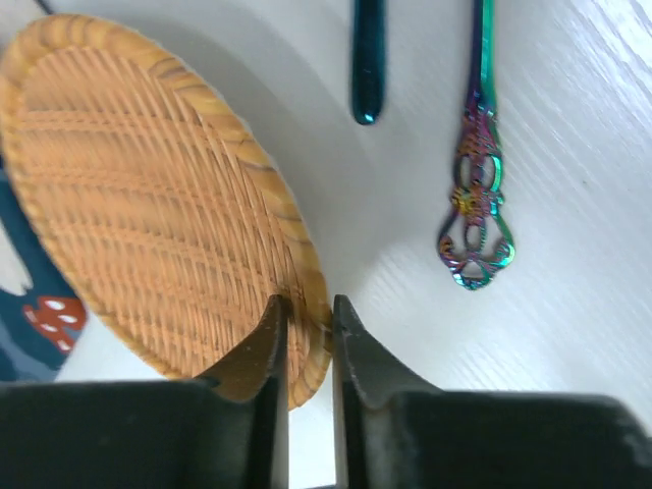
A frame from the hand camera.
**Question:** I'm checking: the point at <235, 268> further than 0.3 metres from the camera?
1: Yes
2: No
**Answer:** 2

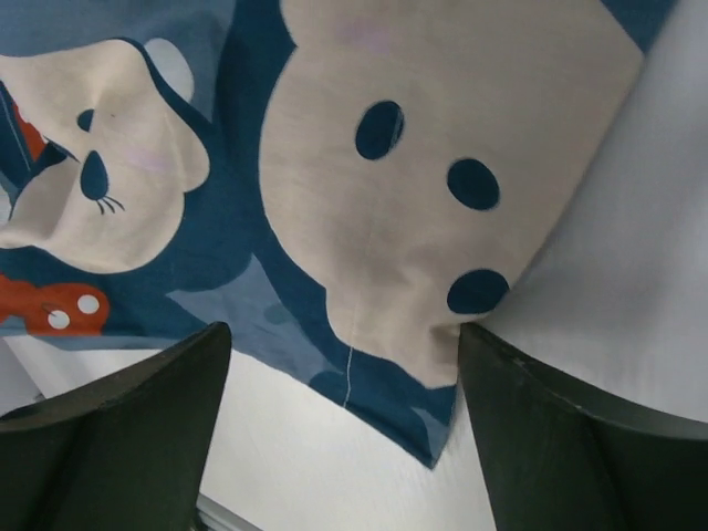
**Question:** I'm checking: the point at <309, 321> further than 0.3 metres from the camera?
1: No
2: Yes
**Answer:** 1

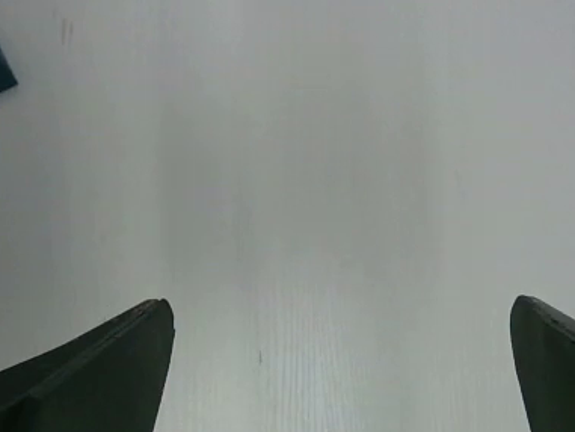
**Question:** I'm checking: the point at <255, 248> further than 0.4 metres from the camera?
1: No
2: Yes
**Answer:** 1

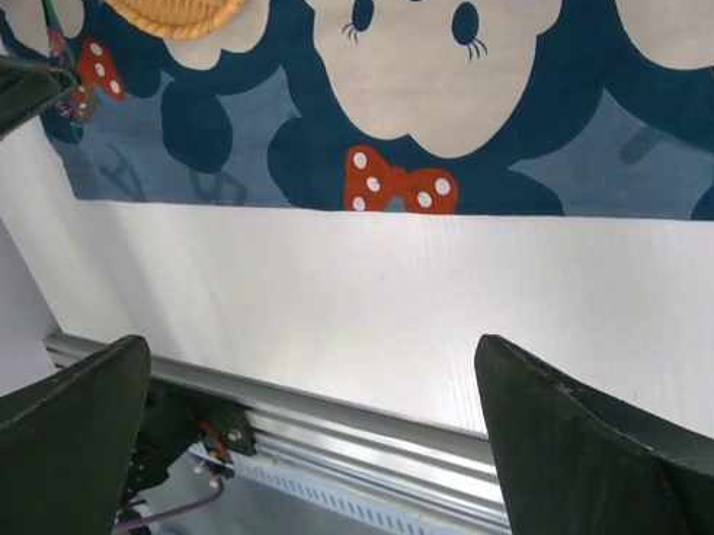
**Question:** I'm checking: the point at <393, 323> further than 0.6 metres from the camera?
1: No
2: Yes
**Answer:** 1

